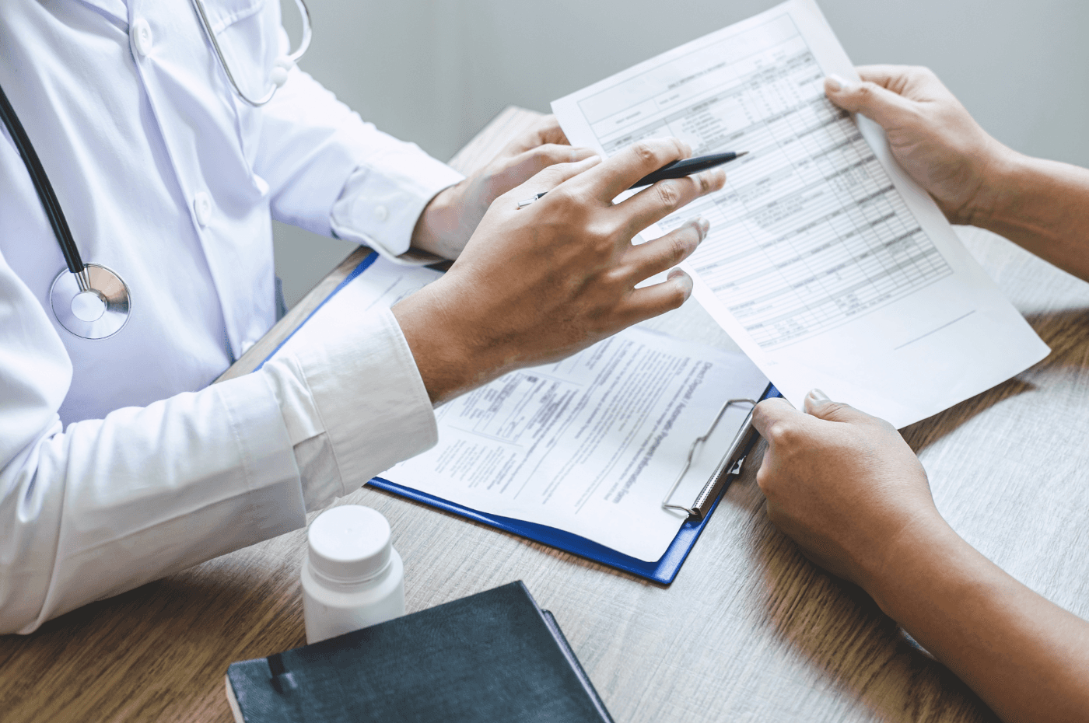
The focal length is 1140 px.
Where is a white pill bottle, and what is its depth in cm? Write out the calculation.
Location: (350, 573)
Edge pixels: (342, 633), (358, 505)
Apparent size = sqrt((358 - 342)^2 + (633 - 505)^2) = 129 px
Real size: about 6.2 cm
Depth = focal length * real size / apparent size = 1140 * 6.2 / 129 = 54.8 cm
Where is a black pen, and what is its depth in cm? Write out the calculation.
Location: (669, 170)
Edge pixels: (519, 205), (747, 152)
Apparent size = sqrt((747 - 519)^2 + (205 - 152)^2) = 234 px
Real size: about 14.2 cm
Depth = focal length * real size / apparent size = 1140 * 14.2 / 234 = 69.2 cm
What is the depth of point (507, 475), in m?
0.68
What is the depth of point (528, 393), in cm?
73.9
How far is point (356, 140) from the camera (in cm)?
89.9
